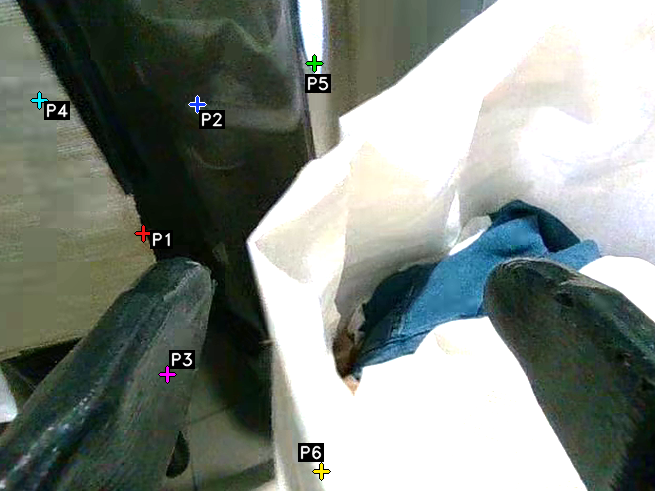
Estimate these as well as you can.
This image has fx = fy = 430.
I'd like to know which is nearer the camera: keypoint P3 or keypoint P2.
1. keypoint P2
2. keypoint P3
2
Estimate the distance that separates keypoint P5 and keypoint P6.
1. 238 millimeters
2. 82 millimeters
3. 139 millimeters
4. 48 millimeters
1
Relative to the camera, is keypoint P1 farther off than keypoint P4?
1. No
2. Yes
2
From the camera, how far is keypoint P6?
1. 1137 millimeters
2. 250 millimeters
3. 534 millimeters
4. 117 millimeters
4
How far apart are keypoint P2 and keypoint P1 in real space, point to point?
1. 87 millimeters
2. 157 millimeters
1
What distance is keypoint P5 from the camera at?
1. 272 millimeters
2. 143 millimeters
1
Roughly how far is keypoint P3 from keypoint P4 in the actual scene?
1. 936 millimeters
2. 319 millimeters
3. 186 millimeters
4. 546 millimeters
3
